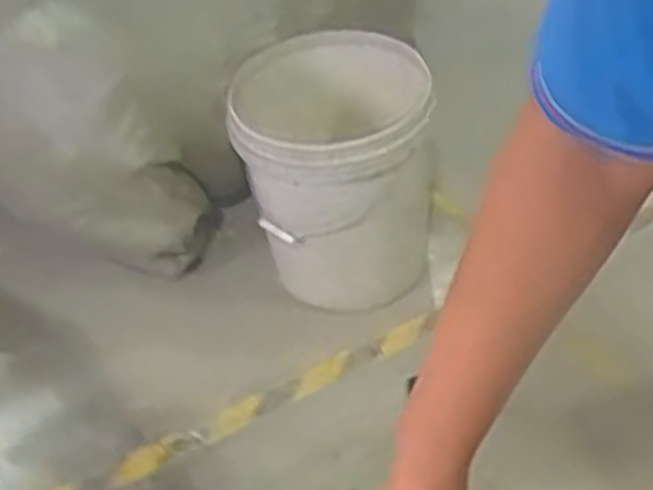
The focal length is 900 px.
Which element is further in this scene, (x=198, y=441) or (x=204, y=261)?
(x=204, y=261)

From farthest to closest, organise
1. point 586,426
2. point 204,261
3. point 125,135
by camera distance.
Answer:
point 204,261 → point 125,135 → point 586,426

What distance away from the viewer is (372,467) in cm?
136.4

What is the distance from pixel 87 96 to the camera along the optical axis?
1428 millimetres

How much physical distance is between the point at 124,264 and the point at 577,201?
48.90 inches

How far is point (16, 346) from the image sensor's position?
1.62 meters

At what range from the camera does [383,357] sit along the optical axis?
1.51 m

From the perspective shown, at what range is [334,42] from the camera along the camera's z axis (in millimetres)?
1555

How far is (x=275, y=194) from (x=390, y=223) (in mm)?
206

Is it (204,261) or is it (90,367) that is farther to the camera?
(204,261)

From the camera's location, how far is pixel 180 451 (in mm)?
1426

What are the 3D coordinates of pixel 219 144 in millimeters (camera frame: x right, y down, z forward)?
(-191, -181, 1637)

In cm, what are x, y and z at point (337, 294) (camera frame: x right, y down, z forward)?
(2.0, 8.5, 154.2)

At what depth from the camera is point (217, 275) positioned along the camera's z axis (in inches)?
66.90

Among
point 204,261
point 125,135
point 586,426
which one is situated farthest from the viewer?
point 204,261

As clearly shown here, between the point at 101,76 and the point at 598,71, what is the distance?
119.7 centimetres

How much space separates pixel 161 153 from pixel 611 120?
4.112 feet

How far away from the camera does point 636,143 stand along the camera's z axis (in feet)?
1.21

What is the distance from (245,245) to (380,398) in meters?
0.45

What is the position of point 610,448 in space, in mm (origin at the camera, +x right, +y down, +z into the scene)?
(426, 306, 1322)

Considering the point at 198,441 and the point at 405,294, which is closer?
the point at 198,441

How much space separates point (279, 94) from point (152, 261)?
0.38m

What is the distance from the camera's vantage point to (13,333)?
64.87 inches
